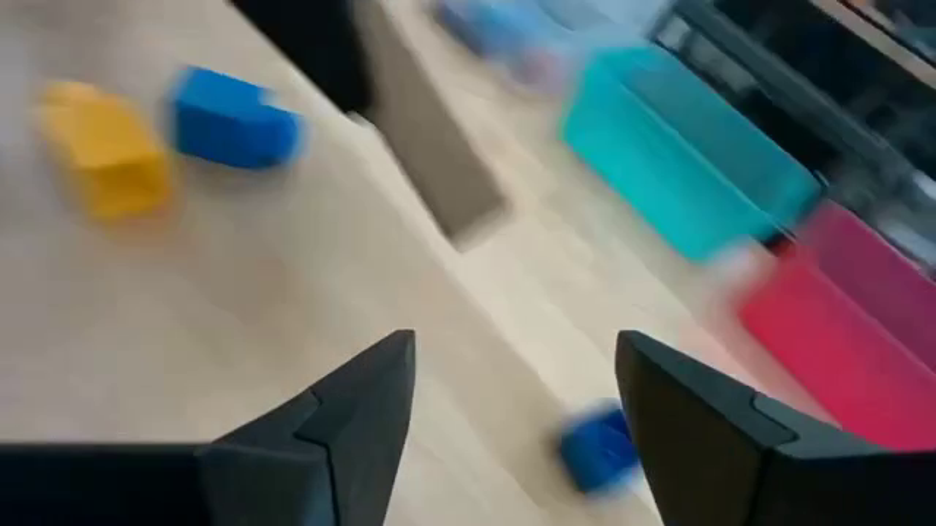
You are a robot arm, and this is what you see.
(1) If only the right half of the picture were blacked out, would the small blue block at column 231, row 130 be mostly blacked out too?
A) yes
B) no
Solution: B) no
(2) Looking at a transparency of this image from the side where it reads correctly, is the yellow block at column 108, row 148 to the left or right?
A) left
B) right
Solution: A) left
